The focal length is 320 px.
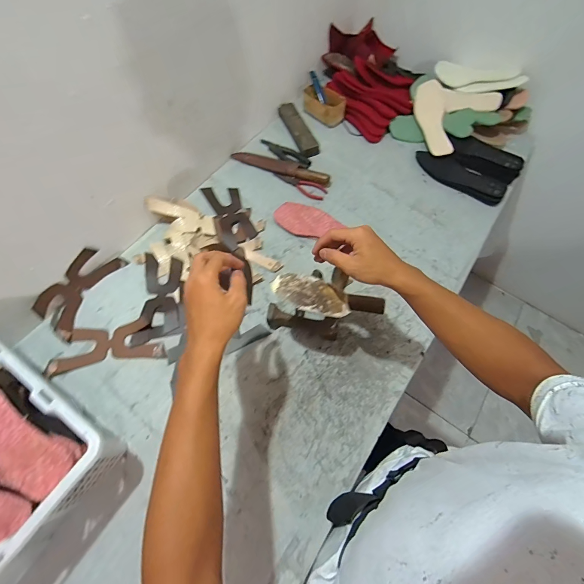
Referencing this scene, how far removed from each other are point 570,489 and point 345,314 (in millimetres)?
352

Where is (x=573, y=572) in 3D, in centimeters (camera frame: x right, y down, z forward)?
(15.3, 15.1, 17.6)

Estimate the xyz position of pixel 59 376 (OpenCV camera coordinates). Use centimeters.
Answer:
(-44.4, 16.0, 65.3)

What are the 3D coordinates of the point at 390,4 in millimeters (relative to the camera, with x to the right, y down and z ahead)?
(293, -850, 893)

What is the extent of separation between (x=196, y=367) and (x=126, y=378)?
1.229 feet

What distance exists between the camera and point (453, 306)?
0.409m

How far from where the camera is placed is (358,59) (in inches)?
35.67

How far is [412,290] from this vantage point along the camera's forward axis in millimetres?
416

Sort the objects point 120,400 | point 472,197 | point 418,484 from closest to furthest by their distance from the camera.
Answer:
point 418,484, point 120,400, point 472,197

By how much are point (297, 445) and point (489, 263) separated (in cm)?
127.4

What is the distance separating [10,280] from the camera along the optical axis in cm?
68.2

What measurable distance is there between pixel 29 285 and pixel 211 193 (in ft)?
1.448

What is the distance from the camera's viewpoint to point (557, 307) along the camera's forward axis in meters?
1.378

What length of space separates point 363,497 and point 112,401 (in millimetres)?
476

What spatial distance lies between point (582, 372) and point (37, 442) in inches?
71.42

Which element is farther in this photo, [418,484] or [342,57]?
[342,57]

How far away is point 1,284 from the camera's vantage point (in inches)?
26.33

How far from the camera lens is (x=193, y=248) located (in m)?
0.760

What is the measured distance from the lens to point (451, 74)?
88.6 cm

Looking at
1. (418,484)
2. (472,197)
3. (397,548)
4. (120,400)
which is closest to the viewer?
(397,548)

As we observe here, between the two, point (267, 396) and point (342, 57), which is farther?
point (342, 57)

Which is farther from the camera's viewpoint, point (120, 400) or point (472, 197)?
point (472, 197)

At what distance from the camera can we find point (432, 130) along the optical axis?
877mm
